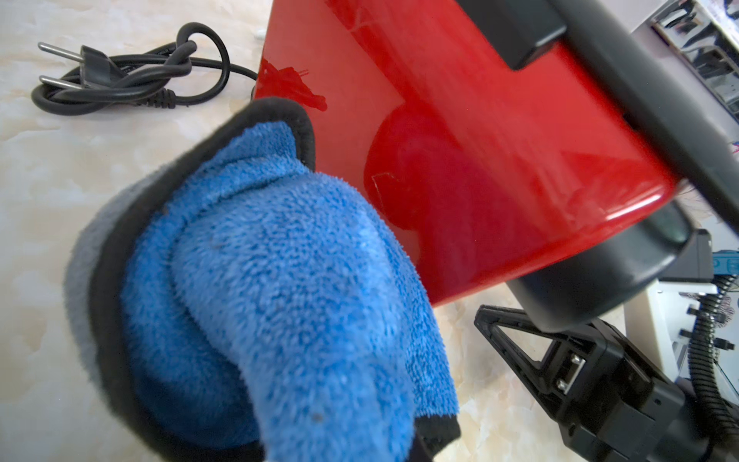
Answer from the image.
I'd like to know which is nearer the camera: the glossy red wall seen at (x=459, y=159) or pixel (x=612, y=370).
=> The nearer one is the glossy red wall seen at (x=459, y=159).
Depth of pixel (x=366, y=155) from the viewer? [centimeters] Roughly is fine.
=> About 13 cm.
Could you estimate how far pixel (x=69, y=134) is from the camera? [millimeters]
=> I'd estimate 182 mm.
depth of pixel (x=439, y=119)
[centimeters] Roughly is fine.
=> Looks like 10 cm.
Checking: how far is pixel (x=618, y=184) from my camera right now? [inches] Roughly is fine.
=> It's 3 in away.
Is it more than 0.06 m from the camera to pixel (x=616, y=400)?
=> Yes
